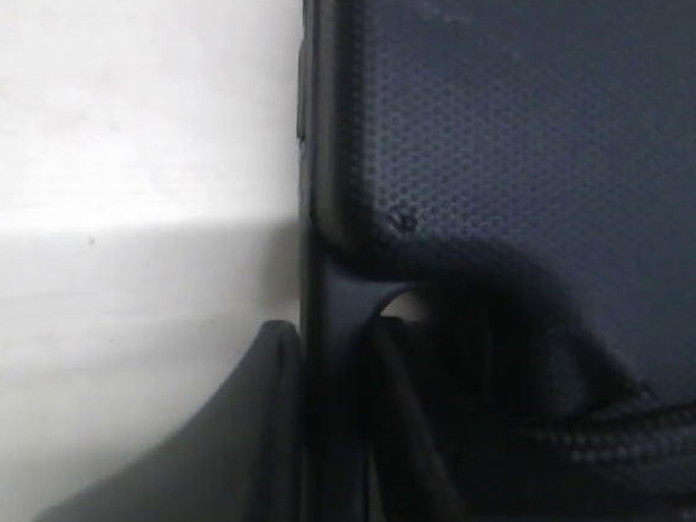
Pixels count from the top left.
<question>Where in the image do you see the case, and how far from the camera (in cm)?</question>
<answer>(x=528, y=114), 10.2 cm</answer>
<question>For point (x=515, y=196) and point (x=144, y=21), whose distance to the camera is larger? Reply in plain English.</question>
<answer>The more distant is point (x=144, y=21).</answer>
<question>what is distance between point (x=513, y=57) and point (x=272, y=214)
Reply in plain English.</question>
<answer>~7.9 cm</answer>
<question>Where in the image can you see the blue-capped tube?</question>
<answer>I don't see any blue-capped tube in this image.</answer>
